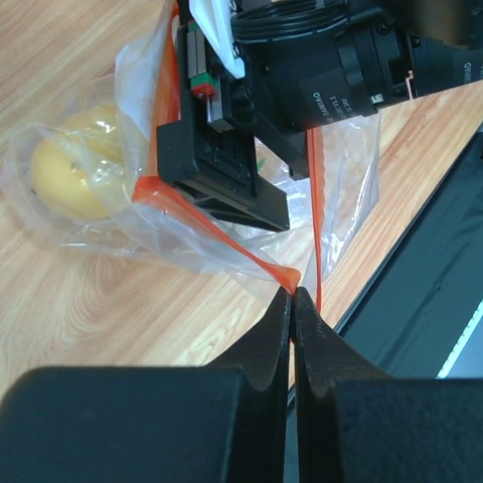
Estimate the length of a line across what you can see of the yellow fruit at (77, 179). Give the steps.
Real span ≈ 6.6 cm
Endpoints: (71, 117), (82, 220)
Span in pixels = √((82 - 71)² + (220 - 117)²) = 104 px
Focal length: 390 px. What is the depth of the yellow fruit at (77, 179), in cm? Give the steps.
Distance = focal length × real span / span in pixels = 390 × 6.6 / 104 = 24.8 cm
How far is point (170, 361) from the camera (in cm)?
29.7
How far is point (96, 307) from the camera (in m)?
0.276
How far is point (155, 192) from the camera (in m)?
0.145
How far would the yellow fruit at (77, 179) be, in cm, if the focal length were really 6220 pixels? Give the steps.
Distance = focal length × real span / span in pixels = 6220 × 6.6 / 104 = 394.7 cm
